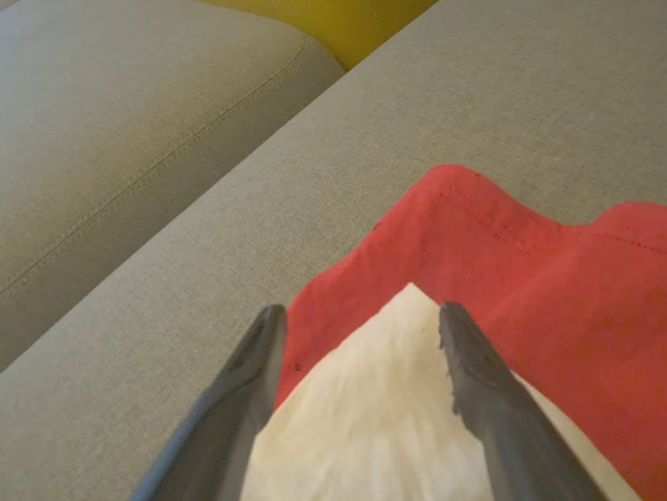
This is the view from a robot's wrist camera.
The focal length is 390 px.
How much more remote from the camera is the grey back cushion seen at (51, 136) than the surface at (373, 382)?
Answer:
12.2 in.
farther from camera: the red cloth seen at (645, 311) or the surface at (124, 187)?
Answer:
The surface at (124, 187).
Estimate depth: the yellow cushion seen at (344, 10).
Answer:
19.2 in.
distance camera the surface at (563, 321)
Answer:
5.4 in.
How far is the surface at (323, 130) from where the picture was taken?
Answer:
11.2 in.
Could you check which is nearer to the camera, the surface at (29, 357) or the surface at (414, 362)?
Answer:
The surface at (414, 362).
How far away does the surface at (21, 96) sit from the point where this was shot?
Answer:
22.2 in.
